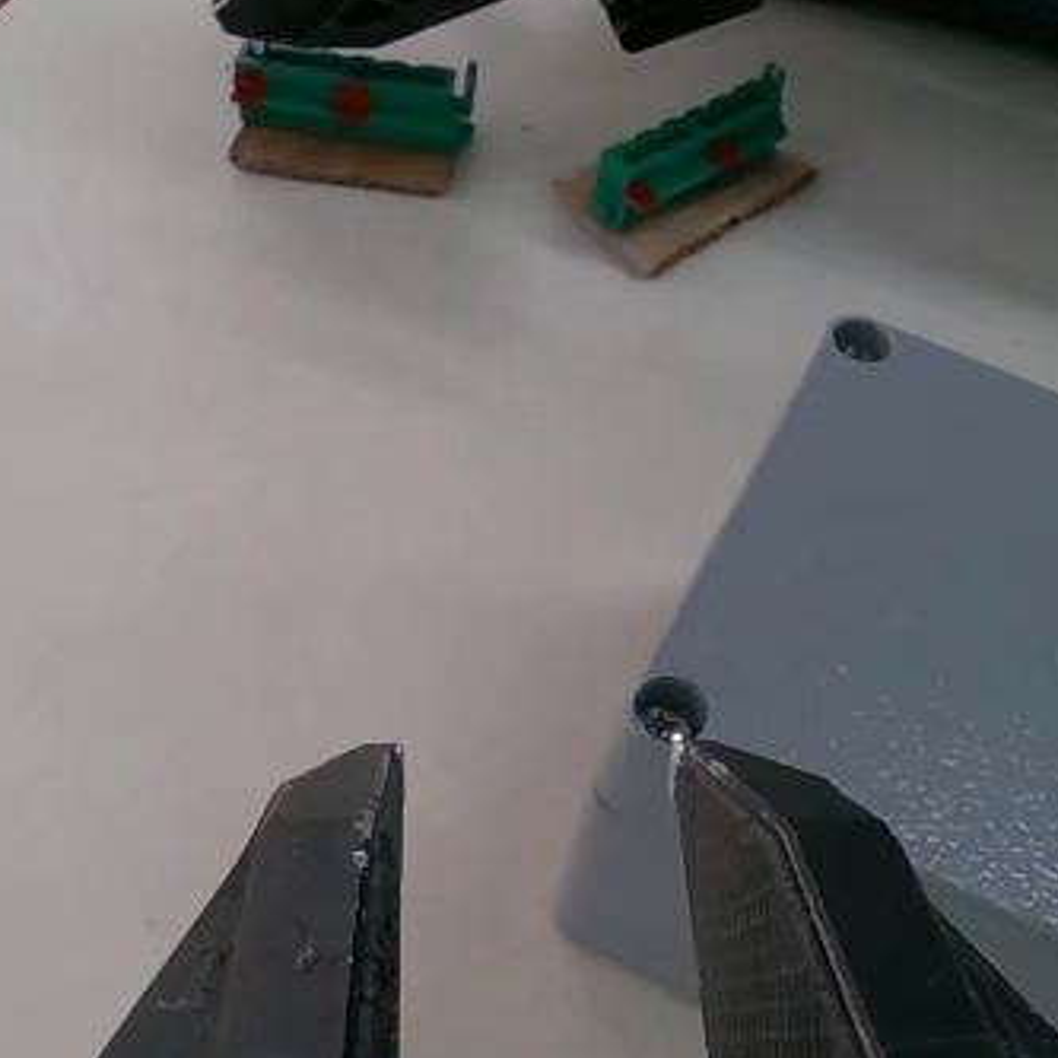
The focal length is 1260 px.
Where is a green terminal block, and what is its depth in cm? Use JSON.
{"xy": [668, 163], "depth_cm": 25.2}
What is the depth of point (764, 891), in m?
0.077
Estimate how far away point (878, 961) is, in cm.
6.8
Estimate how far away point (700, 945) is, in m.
0.092
